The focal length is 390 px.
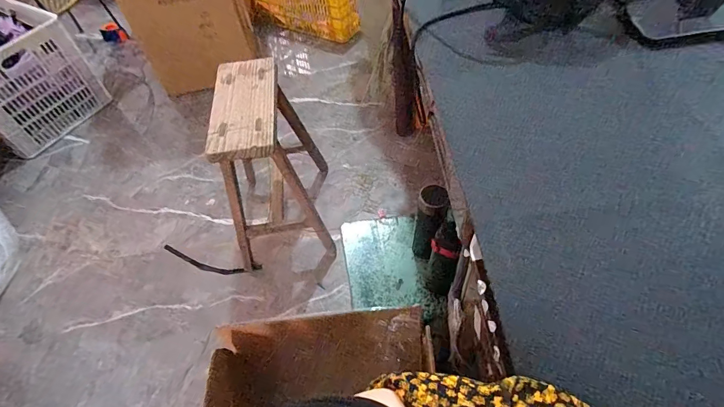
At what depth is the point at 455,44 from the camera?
59.4 centimetres

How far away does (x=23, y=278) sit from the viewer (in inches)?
54.07

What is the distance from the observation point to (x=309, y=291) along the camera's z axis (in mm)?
1254

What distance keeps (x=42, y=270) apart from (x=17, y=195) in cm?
45.7

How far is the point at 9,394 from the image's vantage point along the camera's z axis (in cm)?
116.1

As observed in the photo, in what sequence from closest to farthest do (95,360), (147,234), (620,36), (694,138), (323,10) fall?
(694,138) < (620,36) < (95,360) < (147,234) < (323,10)

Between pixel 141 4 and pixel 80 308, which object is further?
pixel 141 4

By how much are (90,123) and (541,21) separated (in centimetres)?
209.4

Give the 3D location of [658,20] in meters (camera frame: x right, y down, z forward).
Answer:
(0.423, -0.261, 0.561)

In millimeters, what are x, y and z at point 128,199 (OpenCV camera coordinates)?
(-933, -15, 1571)

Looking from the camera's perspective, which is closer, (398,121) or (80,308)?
(80,308)

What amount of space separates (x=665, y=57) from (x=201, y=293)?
1.292 meters

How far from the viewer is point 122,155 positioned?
169.3 centimetres

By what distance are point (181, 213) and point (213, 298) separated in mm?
414

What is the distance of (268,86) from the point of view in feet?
3.469

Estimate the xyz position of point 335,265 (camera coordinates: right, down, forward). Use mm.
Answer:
(-89, 207, 1315)

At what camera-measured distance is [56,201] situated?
1.612 meters

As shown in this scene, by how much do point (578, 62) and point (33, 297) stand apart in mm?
1688

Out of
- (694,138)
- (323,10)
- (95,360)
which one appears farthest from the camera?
(323,10)

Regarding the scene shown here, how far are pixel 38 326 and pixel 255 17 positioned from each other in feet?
6.387

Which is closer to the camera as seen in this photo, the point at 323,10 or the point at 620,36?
the point at 620,36

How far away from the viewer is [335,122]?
1723mm

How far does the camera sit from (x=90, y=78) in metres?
1.887
